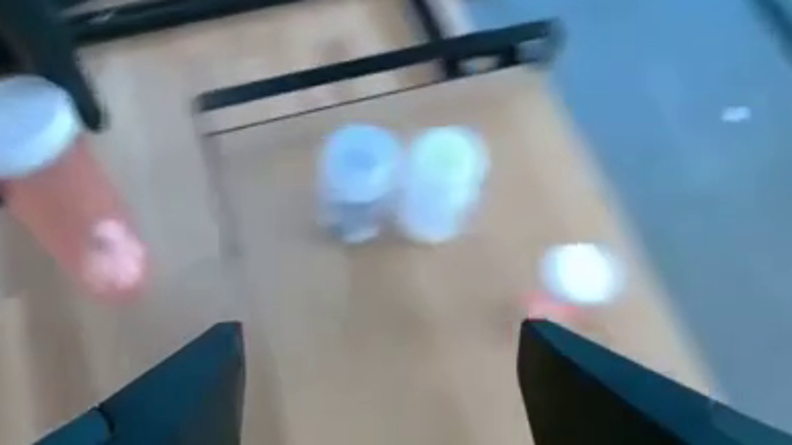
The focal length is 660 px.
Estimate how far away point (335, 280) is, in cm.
32.9
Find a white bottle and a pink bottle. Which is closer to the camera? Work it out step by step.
White bottle: at (364, 150), depth ~ 29.1 cm
Pink bottle: at (15, 123), depth ~ 14.9 cm
Depths: 14.9 < 29.1
Closer: pink bottle
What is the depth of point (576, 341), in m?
0.10
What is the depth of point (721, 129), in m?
1.58
